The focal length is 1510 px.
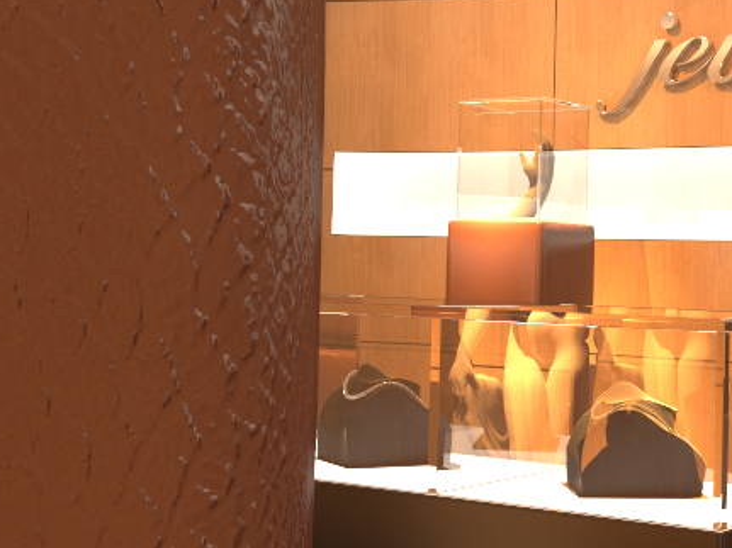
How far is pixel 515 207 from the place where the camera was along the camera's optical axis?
239 inches

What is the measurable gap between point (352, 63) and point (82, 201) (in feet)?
23.5

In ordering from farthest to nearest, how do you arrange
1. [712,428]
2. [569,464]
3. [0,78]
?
1. [569,464]
2. [712,428]
3. [0,78]

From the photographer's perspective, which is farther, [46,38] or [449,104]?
[449,104]

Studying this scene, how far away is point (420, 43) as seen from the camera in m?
7.21

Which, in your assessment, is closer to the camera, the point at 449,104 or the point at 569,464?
the point at 569,464

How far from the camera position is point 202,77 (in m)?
0.27

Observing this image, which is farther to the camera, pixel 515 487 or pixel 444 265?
pixel 444 265

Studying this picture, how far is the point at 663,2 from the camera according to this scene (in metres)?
6.52

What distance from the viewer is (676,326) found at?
270 centimetres

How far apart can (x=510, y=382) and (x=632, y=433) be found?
0.90ft

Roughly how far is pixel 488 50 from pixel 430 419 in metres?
4.27

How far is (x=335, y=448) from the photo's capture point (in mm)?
3165

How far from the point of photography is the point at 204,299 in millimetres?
269

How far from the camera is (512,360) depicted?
2.91 metres

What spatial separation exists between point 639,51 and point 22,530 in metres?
6.54

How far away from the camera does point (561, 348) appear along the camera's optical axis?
284 cm

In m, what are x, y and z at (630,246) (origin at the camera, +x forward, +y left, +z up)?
(6.61, -1.17, 0.12)

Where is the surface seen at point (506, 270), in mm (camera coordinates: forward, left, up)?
(6035, -567, 14)

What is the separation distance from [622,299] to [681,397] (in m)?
3.98

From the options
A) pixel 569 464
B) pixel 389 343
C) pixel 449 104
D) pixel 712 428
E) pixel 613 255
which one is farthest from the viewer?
pixel 449 104

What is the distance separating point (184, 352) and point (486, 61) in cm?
689

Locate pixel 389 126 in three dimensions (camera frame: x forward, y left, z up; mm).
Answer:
(7276, -116, 716)
